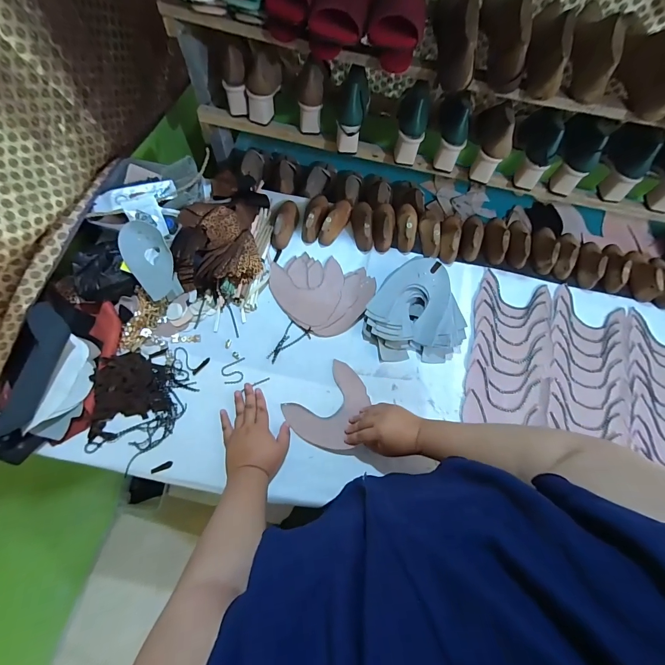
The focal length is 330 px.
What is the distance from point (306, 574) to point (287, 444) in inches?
14.53

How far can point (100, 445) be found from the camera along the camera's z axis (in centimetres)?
59.8

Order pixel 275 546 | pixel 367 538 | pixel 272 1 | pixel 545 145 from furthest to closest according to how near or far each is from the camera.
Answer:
1. pixel 545 145
2. pixel 272 1
3. pixel 275 546
4. pixel 367 538

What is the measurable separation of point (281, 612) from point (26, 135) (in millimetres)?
815

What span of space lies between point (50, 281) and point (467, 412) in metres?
0.87

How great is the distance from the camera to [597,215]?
1.06 m

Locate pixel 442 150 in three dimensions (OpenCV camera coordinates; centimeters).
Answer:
(24.1, -39.8, 72.8)

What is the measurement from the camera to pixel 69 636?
3.558 feet

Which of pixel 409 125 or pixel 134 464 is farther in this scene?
pixel 409 125

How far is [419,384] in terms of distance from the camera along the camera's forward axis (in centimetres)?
68.4

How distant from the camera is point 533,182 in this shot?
29.03 inches

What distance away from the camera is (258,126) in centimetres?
79.4

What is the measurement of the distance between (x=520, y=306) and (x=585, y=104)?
0.39 metres

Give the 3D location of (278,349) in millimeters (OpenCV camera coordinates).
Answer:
(-114, 36, 692)

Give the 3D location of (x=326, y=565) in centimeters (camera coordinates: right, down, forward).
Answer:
(-0.4, 17.8, 25.3)

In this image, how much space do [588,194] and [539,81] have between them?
345mm

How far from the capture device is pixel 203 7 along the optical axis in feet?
1.86

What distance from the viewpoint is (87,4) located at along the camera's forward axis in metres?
0.63

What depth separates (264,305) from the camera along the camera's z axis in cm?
72.9

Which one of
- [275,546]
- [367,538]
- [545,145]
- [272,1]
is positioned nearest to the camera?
[367,538]

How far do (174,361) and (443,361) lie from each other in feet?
1.82

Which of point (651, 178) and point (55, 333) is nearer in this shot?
point (55, 333)

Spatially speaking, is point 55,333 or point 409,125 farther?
point 409,125
